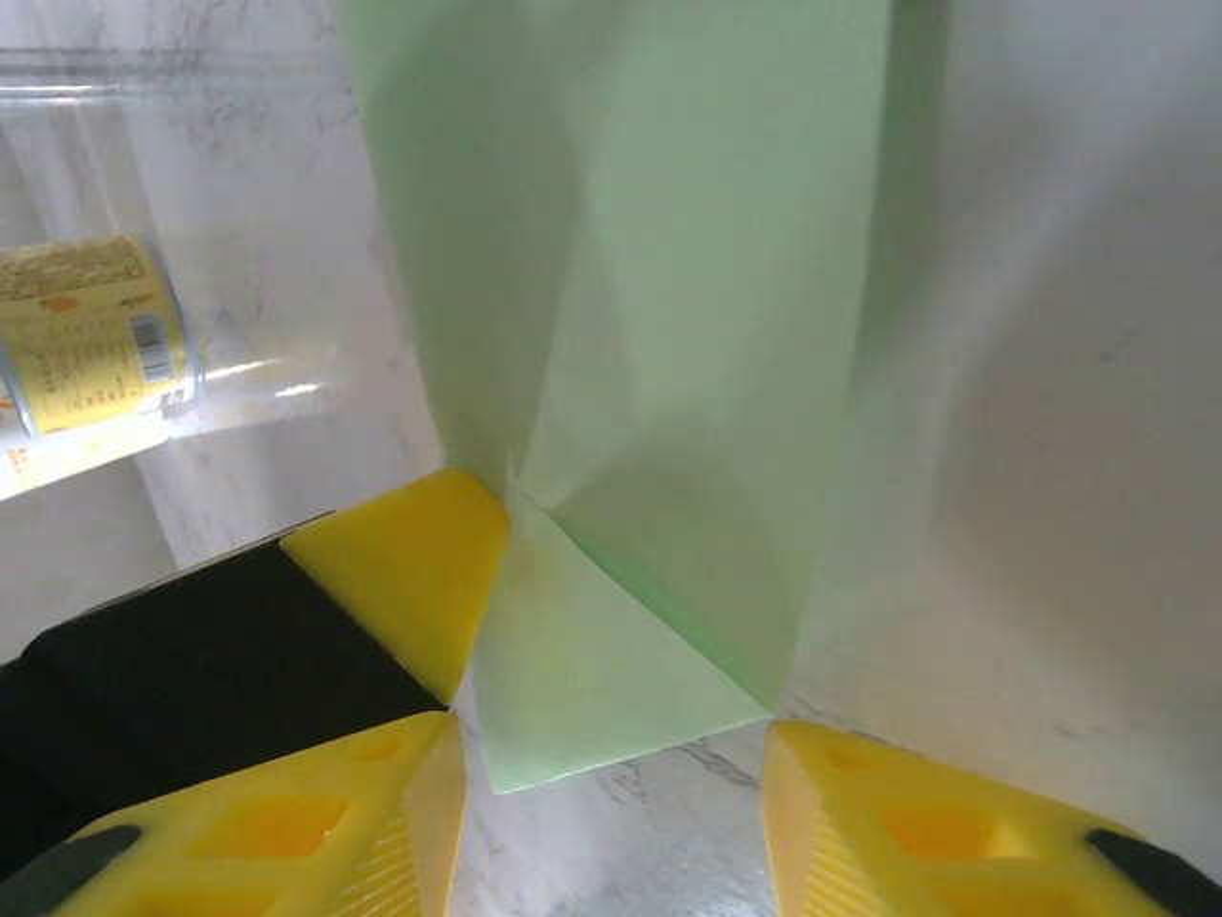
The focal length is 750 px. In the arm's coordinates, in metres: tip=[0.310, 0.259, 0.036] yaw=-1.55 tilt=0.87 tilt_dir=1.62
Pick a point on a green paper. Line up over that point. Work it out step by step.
Green paper: pixel (625, 186)
Where the gripper would land: (744, 670)
Offset right in the picture: about -0.024 m
Offset up in the picture: about 0.064 m
Picture right, in the arm's axes = (cos(yaw), sin(yaw)) = (cos(-1.55), sin(-1.55)) = (0.021, -1.000)
Picture up, in the arm's axes = (-sin(yaw), cos(yaw)) = (1.000, 0.021)
Move = offset right * picture right + offset up * picture up = -0.024 * (0.021, -1.000) + 0.064 * (1.000, 0.021) = (0.063, 0.025) m
Goal = tip + move = (0.310, 0.259) + (0.063, 0.025) = (0.373, 0.284) m
Length of the move = sqrt(0.063^2 + 0.025^2) = 0.068 m
Lined up already (within 0.02 m)? 0.068 >= 0.02, so no
